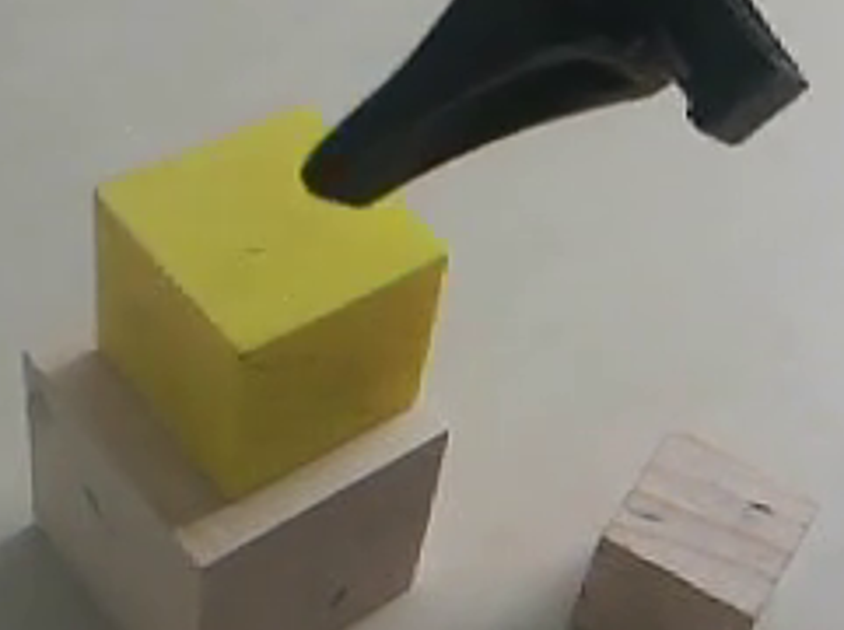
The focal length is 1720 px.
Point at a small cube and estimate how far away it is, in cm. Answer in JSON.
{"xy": [695, 551], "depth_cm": 47.8}
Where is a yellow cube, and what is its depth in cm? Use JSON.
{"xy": [267, 313], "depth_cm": 38.3}
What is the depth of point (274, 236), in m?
0.40
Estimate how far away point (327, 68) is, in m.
0.65
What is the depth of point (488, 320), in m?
0.58
